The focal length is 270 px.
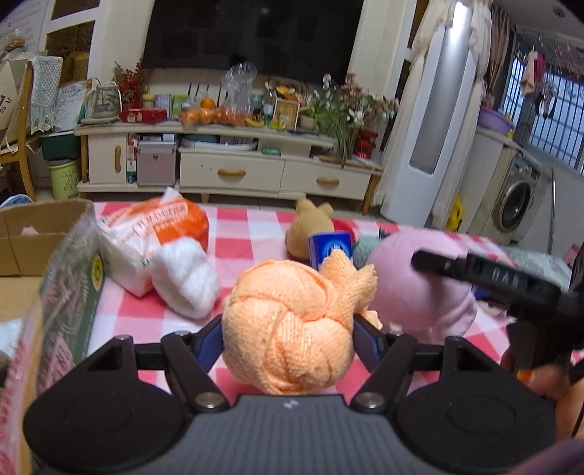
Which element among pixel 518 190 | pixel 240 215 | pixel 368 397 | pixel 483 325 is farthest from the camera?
pixel 518 190

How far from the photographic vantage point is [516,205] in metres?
1.542

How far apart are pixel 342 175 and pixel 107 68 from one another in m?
1.500

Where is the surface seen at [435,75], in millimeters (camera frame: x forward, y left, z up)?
(1074, -777, 970)

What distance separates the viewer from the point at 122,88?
1.025m

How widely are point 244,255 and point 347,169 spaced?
1.198 meters

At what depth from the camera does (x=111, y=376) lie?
0.200ft

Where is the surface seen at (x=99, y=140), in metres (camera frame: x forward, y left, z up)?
(0.999, 0.933, 0.558)

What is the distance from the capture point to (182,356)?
79 mm

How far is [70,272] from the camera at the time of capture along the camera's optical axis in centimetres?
16.2

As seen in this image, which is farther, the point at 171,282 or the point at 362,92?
the point at 362,92

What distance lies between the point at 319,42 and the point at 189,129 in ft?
2.798

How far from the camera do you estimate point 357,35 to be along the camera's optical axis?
117.7 cm

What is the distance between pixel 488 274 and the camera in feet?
0.418

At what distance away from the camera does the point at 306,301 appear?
0.119 meters

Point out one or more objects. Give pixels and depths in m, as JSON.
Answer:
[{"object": "orange knitted ball", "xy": [288, 329], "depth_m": 0.111}]

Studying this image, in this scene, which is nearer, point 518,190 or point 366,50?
point 366,50

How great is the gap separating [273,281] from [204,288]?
0.143 metres
